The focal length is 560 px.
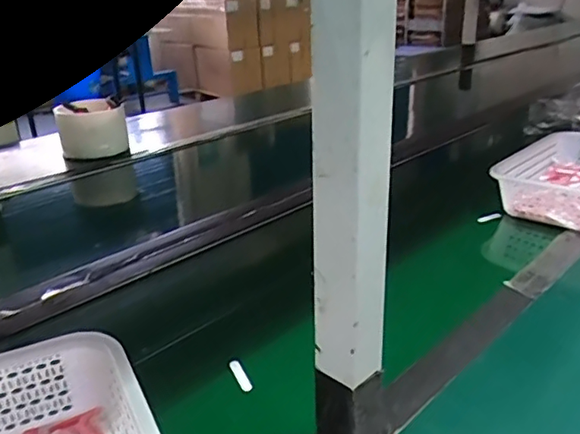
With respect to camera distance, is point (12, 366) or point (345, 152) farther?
point (12, 366)

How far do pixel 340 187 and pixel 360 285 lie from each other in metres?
0.076

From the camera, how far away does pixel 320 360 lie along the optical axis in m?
0.458

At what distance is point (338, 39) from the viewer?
0.346 metres

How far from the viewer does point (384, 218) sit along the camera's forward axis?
40.8cm

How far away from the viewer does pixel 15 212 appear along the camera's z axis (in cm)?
115.9

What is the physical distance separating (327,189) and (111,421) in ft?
1.039

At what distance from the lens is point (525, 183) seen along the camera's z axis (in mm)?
950

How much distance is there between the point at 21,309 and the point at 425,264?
696 mm

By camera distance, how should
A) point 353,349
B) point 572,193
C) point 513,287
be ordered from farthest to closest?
point 572,193, point 513,287, point 353,349

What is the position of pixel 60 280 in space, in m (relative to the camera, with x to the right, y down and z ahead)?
(-0.336, 0.093, 0.814)

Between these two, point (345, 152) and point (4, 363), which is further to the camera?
point (4, 363)

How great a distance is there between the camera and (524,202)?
973 mm

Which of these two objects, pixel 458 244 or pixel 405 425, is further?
pixel 458 244

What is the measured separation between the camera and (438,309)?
3.413 feet

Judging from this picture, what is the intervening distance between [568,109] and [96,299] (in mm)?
1380

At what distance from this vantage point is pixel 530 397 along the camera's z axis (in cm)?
56.3

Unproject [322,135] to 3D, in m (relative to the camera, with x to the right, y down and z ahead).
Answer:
(0.022, -0.056, 0.383)

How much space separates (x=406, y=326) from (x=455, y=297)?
0.107 meters

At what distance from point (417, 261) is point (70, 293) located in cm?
62.4

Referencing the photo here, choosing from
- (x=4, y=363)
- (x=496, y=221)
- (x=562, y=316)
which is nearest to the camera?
(x=4, y=363)

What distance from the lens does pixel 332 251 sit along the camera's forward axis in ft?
1.350

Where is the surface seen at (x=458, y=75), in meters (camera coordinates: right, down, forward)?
(0.742, -0.622, 2.441)
